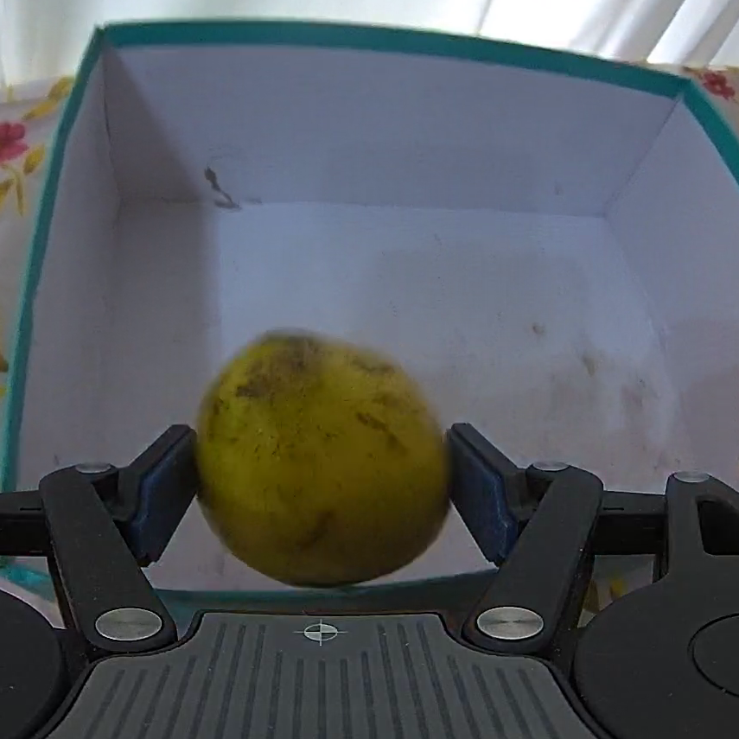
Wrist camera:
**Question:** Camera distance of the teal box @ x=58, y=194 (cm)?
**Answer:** 19.7 centimetres

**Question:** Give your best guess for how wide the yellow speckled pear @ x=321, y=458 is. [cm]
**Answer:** 5.0 centimetres

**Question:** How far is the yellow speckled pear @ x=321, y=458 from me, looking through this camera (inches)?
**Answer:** 4.4 inches

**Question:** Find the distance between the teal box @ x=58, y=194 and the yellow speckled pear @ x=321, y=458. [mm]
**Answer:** 134 millimetres

